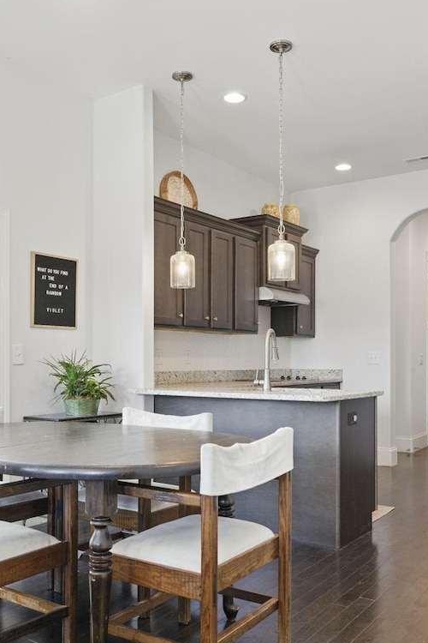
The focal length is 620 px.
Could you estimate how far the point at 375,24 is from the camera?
366 cm

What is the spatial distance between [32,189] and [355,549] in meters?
3.16

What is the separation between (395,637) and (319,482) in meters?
1.29

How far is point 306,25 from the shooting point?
12.0 ft

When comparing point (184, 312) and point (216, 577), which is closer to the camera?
point (216, 577)

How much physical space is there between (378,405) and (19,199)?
14.2ft

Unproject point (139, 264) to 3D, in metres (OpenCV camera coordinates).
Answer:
(-0.54, -0.41, 4.49)

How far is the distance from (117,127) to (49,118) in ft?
1.66

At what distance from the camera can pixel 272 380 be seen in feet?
22.4

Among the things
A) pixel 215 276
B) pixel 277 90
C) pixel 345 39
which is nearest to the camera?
pixel 345 39

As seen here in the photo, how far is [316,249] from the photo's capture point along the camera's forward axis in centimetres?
715

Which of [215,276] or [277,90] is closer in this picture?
[277,90]

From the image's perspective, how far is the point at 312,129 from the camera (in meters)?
5.33

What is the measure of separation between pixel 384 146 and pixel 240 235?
1556mm

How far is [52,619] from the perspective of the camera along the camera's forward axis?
2241 mm

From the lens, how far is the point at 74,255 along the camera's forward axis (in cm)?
461

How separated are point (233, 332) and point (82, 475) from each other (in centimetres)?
395

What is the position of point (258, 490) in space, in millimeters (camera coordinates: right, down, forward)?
(287, 1100, 4004)

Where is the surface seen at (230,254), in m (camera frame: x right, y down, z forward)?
(0.16, -0.62, 5.75)

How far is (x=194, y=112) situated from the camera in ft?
16.4

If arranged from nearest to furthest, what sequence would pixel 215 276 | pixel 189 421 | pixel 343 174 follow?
pixel 189 421 < pixel 215 276 < pixel 343 174

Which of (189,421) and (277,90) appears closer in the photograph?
(189,421)

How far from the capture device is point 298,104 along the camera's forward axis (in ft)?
15.8
